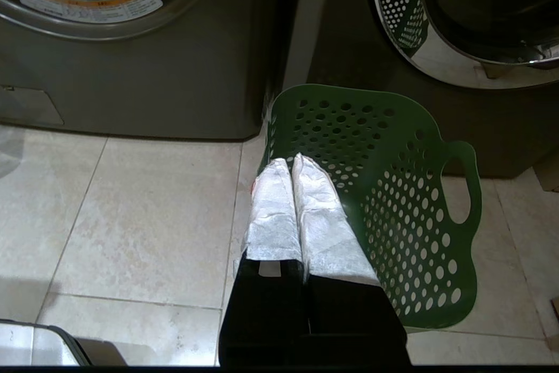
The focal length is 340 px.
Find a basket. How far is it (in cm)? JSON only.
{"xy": [399, 202], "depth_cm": 63.5}
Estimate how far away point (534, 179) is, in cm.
92.2
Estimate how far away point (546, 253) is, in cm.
80.2
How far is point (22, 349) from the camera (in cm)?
37.3
